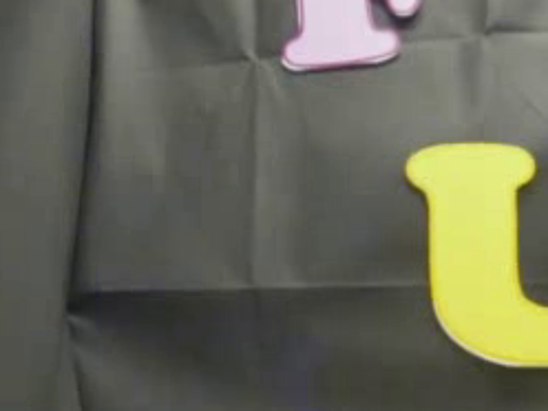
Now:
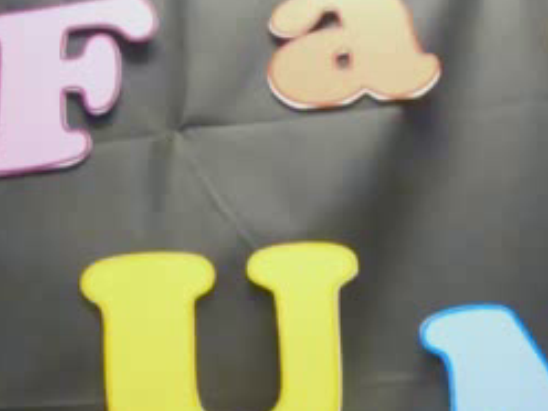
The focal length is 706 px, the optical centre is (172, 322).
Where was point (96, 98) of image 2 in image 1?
[399, 2]
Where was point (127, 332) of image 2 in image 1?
[451, 217]
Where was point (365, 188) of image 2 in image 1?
out of view
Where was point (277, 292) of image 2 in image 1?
out of view
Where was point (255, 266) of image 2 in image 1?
out of view
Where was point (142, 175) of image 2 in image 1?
[455, 73]
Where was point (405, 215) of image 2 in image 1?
out of view
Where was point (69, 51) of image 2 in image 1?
out of view
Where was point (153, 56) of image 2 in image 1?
out of view
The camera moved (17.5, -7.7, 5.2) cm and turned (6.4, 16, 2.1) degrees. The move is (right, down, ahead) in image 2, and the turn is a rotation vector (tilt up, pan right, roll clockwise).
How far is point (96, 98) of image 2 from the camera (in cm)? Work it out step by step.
Same point in image 1: (399, 2)
Lens distortion: too large to triangulate
Depth ≈ 105.2 cm
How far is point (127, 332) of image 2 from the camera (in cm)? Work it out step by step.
Same point in image 1: (451, 217)
Lens distortion: too large to triangulate
Depth ≈ 94.3 cm
